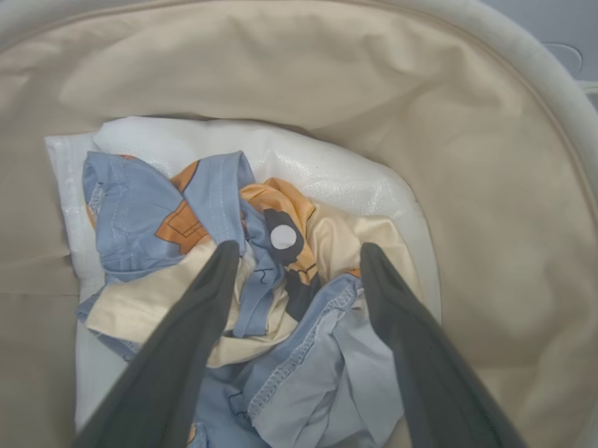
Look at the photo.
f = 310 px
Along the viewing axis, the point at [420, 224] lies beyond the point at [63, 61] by 58 mm.
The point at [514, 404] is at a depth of 122 mm.
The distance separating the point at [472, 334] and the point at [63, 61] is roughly 249 mm.
